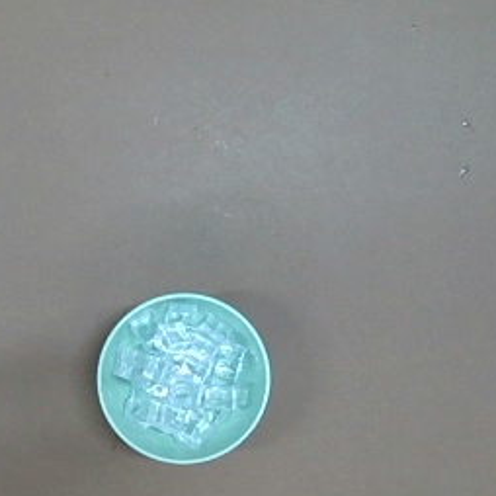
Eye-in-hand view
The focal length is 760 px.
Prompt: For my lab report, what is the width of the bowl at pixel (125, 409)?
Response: Approx. 5.3 inches

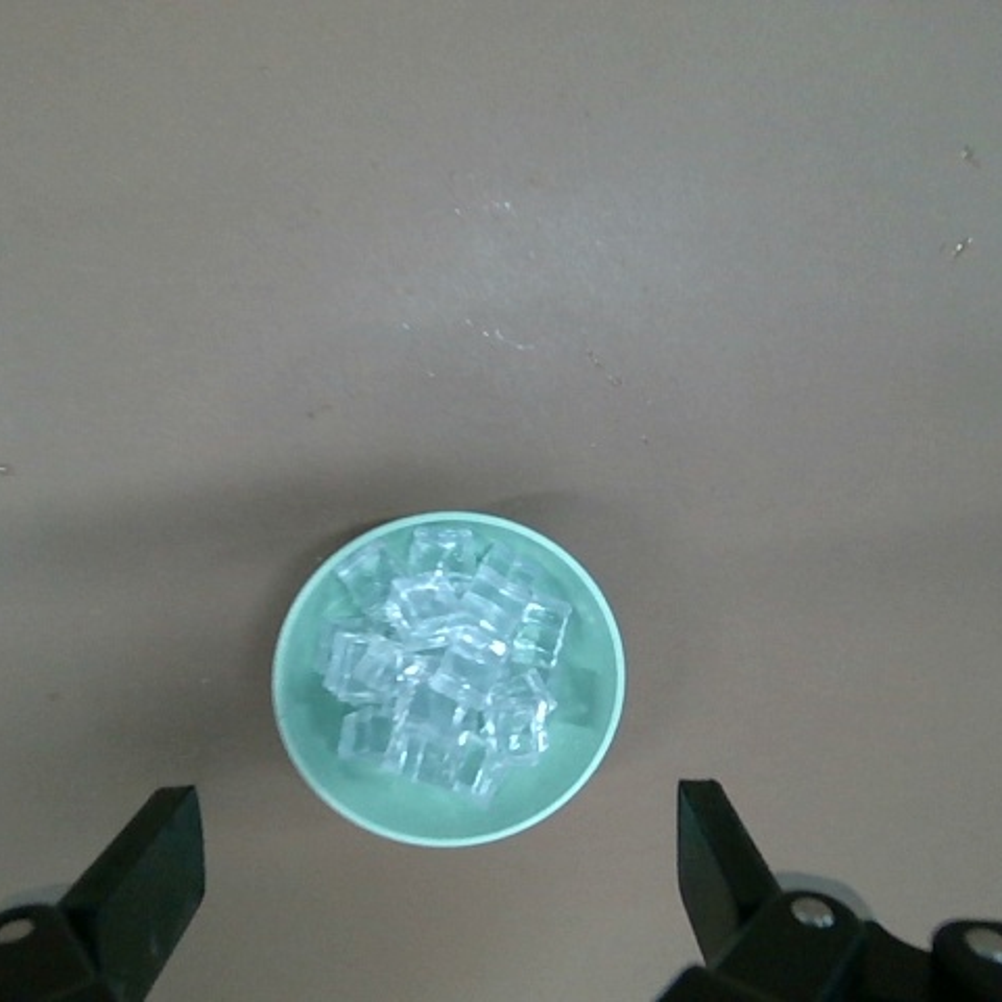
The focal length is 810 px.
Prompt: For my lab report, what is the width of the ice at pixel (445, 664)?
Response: Approx. 4.0 inches

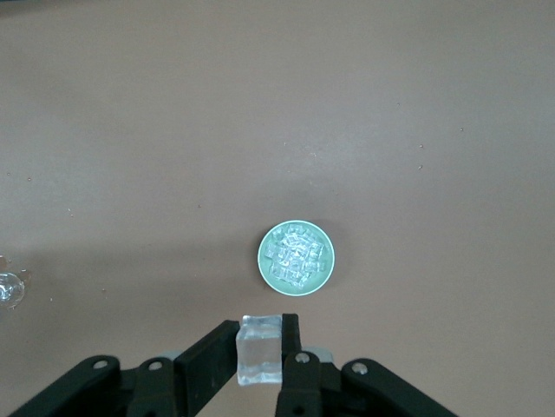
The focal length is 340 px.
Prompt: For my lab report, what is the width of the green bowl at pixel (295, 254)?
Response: Approx. 5.3 inches

